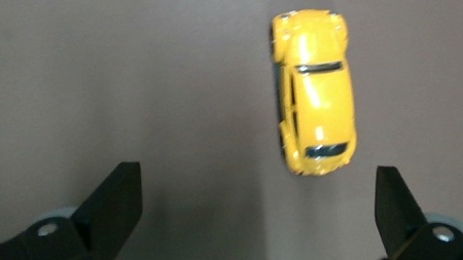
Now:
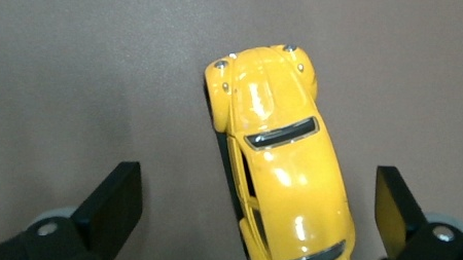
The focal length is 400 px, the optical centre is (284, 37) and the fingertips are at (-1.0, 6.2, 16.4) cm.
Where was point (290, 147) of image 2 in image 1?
[323, 77]
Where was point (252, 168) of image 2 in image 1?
[296, 85]
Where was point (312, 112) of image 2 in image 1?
[340, 58]
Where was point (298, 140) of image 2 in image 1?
[328, 73]
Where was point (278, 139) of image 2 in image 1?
[315, 70]
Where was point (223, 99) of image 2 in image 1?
[283, 40]
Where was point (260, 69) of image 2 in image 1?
[311, 24]
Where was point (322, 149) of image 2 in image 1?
[343, 83]
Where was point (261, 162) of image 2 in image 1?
[302, 83]
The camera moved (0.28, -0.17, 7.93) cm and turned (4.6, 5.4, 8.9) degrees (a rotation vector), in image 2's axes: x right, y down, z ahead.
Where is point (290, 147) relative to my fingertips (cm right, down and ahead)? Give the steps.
Match in image 1: (323, 77)
Lens distortion: small
Corrected for the turn = (323, 77) rotated by (-4.6, -5.4, -8.9) degrees = (294, 106)
Disparity in y = 106 - 147 = -41 px
Pixels from centre = 106 - 37 = 69 px
Depth = (focal length * move down - pixels from centre * move ahead) / disparity = (400 * (-0.17) - 69 * 7.93) / (-41) = (-68 - 547.17) / (-41) = -615.17 / (-41) = 15.0 cm
Right of the camera = (x - centre x) * depth / focal length = (290 - 284) * 15.0 / 400 = 0.2 cm
Down from the camera = (y - centre y) * depth / focal length = (147 - 37) * 15.0 / 400 = 4.1 cm
Offset = (right, down, depth) - fingertips = (0.2, 4.1, 15.0) - (-1.0, 6.2, 16.4) = (1.2, -2.1, -1.4) cm
Between the fingers? no
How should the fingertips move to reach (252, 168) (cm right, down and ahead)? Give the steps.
Match in image 1: (296, 85)
Lens distortion: small
Corrected for the turn = (296, 85) rotated by (-4.6, -5.4, -8.9) degrees = (268, 118)
Disparity in y = 118 - 168 = -50 px
Pixels from centre = 118 - 37 = 81 px
Depth = (focal length * move down - pixels from centre * move ahead) / disparity = (400 * (-0.17) - 81 * 7.93) / (-50) = (-68 - 642.33) / (-50) = -710.33 / (-50) = 14.2 cm
Right of the camera = (x - centre x) * depth / focal length = (252 - 284) * 14.2 / 400 = -1.1 cm
Down from the camera = (y - centre y) * depth / focal length = (168 - 37) * 14.2 / 400 = 4.7 cm
Offset = (right, down, depth) - fingertips = (-1.1, 4.7, 14.2) - (-1.0, 6.2, 16.4) = (-0.1, -1.5, -2.2) cm
Between the fingers? maybe
